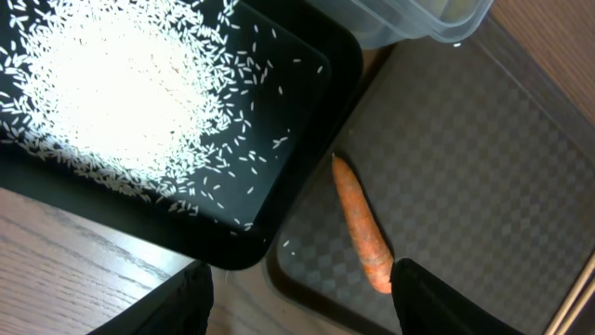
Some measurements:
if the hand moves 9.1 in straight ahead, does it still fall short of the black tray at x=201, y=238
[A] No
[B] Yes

A

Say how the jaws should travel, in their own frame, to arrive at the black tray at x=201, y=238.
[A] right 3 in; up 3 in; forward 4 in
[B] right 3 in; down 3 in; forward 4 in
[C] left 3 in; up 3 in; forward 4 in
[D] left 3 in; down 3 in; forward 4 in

D

